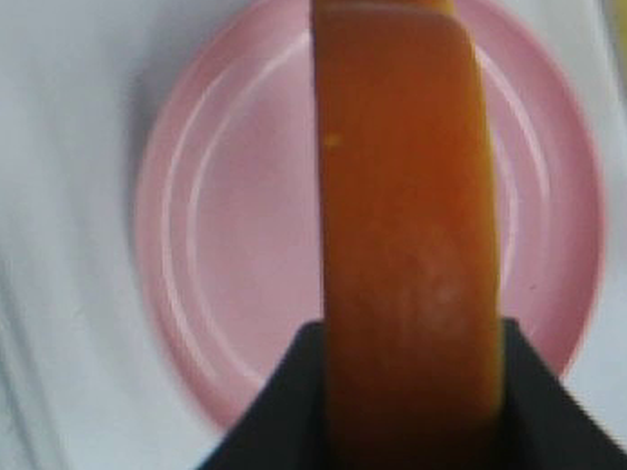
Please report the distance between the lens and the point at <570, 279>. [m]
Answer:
About 0.399 m from the camera.
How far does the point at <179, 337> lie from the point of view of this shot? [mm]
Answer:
I'd estimate 345 mm.
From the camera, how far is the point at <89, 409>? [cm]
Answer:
It's about 34.9 cm away.
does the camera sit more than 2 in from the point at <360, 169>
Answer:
Yes
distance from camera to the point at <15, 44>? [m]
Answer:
0.337 m from the camera.
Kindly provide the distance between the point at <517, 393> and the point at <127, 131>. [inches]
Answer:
I get 10.9 in.
